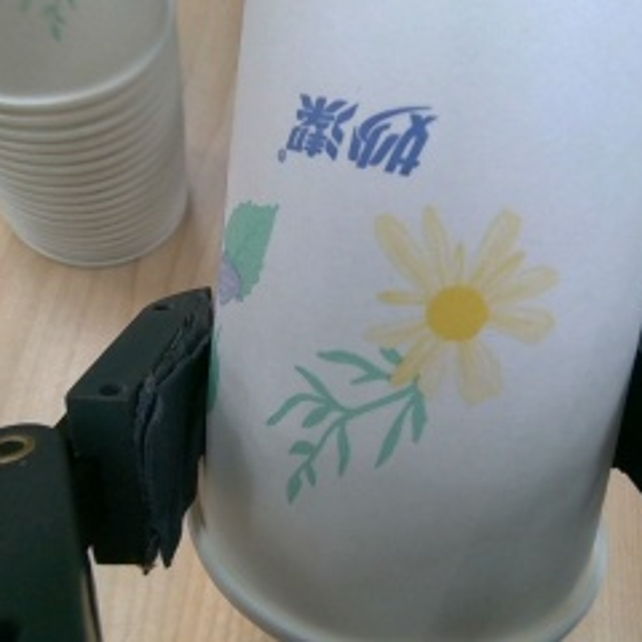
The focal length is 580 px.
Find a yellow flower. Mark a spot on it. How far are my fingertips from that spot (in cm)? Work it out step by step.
Where the fingertips would meet: pixel (394, 331), depth ~ 11.2 cm
Yellow flower: pixel (466, 292), depth ~ 6.7 cm
Ahead = object depth - fingertip depth = 6.7 - 11.2 = -4.5 cm
Right of the fingertips ~ 0.4 cm
Down from the fingertips ~ -0.5 cm
Straight-line distance = sqrt(ahead**2 + right**2 + down**2) = sqrt((-4.5)**2 + 0.4**2 + (-0.5)**2) = 4.5 cm
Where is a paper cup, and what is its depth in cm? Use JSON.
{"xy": [453, 140], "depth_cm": 6.2}
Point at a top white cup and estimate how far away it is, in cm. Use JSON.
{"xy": [25, 54], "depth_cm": 13.0}
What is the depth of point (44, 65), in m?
0.13
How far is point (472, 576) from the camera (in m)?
0.08
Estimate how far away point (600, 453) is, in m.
0.08
